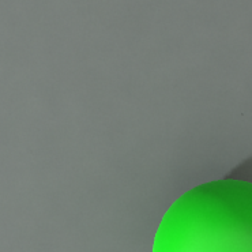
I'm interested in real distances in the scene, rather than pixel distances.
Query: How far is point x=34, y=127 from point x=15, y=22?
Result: 1.9 inches
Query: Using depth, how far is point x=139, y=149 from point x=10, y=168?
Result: 2.4 inches
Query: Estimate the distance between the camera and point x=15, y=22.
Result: 10.4 inches
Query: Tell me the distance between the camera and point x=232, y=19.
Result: 10.4 inches
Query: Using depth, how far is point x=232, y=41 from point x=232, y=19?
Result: 0.4 inches
